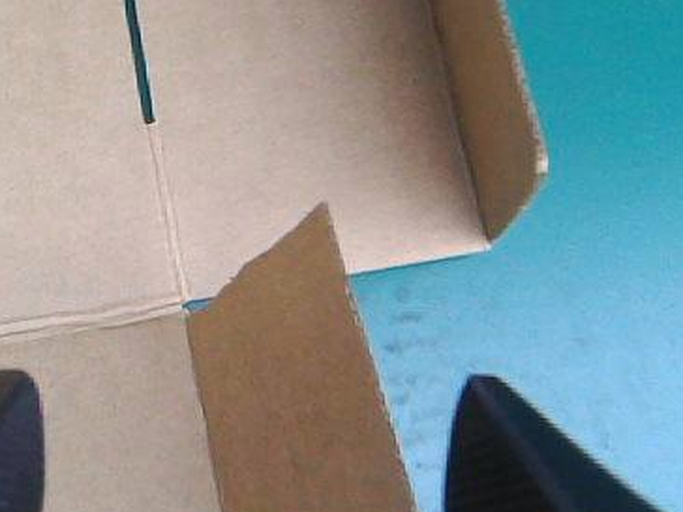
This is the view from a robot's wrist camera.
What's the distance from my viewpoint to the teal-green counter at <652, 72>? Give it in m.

0.355

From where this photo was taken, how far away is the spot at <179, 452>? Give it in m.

0.281

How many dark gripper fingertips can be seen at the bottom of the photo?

Two dark gripper fingertips can be seen.

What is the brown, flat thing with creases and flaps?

It is a piece of cardboard, like an unfolded box.

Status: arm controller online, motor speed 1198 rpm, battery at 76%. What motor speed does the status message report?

The motor speed is reported as 1198 rpm.

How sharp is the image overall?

Somewhat soft and grainy

